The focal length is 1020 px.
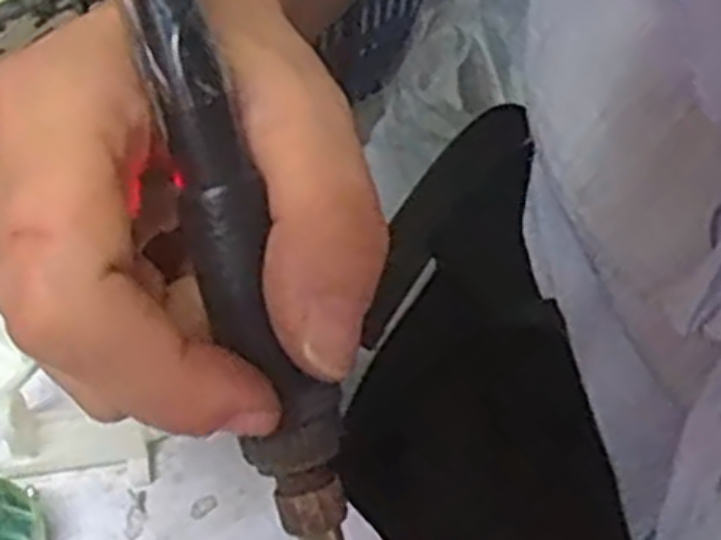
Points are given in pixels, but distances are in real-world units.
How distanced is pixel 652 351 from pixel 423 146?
429 millimetres

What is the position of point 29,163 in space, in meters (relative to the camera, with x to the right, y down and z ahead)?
(-0.054, -0.017, 0.161)

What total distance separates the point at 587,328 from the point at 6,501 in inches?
7.31

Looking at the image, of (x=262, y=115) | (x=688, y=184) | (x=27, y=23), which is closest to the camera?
(x=262, y=115)

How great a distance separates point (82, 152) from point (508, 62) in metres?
0.74

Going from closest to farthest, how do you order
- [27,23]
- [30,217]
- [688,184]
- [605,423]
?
[30,217] → [688,184] → [605,423] → [27,23]

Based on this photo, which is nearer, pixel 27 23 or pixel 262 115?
pixel 262 115

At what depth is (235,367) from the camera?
0.555ft

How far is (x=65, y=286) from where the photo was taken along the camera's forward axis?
15.5 cm

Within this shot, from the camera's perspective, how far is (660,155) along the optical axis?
0.801 feet

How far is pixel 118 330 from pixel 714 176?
14.2 cm

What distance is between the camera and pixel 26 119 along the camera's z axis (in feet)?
0.54

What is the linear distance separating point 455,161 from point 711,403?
20.5 centimetres

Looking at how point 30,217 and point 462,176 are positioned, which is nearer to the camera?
point 30,217

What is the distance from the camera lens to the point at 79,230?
157 millimetres

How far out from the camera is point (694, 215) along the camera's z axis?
0.24 m

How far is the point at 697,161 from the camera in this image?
0.23 m

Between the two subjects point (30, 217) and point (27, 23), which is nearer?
point (30, 217)

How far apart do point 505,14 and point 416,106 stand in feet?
0.61

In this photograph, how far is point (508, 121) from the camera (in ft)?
1.41

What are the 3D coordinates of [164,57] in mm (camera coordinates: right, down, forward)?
(-35, -38, 177)

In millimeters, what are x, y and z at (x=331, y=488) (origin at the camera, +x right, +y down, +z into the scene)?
(-6, 40, 191)

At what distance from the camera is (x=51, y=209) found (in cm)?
15.8
